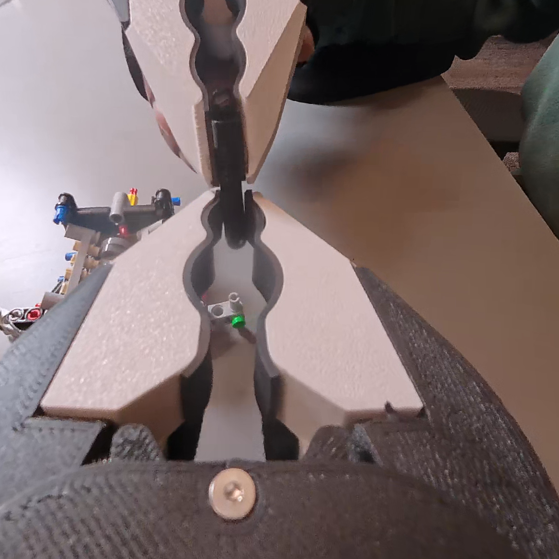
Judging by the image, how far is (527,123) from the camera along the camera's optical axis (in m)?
0.303

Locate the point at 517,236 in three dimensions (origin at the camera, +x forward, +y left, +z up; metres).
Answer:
(0.244, -0.137, 0.029)

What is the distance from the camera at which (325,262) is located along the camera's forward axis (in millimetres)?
100

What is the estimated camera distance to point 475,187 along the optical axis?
266 millimetres

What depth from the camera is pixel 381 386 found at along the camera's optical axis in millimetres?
74

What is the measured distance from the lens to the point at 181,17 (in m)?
0.120

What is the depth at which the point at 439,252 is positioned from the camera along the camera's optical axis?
0.233 meters

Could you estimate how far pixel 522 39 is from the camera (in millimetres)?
346

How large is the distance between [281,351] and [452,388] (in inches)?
1.19

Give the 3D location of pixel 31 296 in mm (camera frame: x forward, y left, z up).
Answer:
(194, 133, -8)

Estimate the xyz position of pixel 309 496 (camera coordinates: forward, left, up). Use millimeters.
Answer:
(55, -3, -27)

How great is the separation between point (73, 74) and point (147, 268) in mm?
333

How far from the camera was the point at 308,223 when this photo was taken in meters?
0.237

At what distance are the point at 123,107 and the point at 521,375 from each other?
0.317 metres

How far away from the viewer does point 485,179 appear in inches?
10.66
